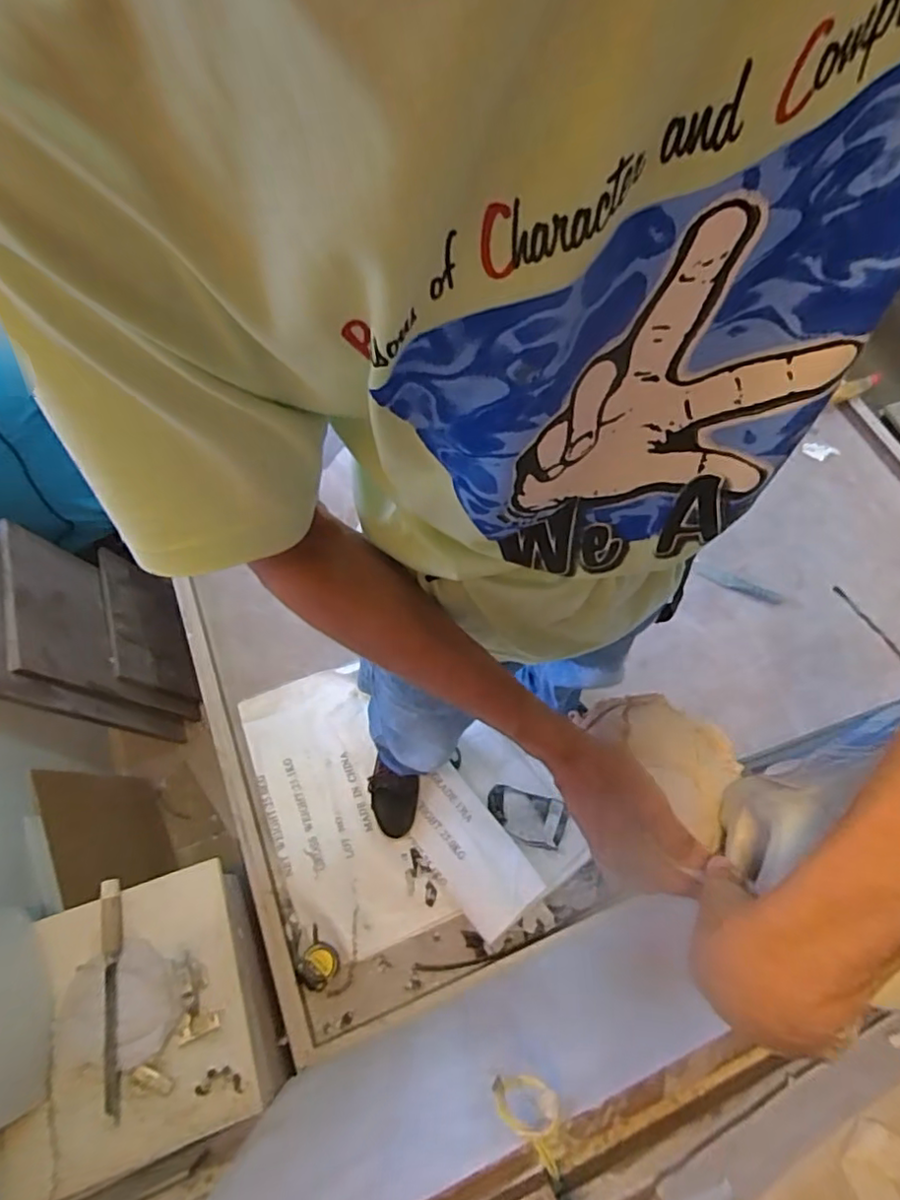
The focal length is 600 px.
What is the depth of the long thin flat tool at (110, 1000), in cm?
90.2
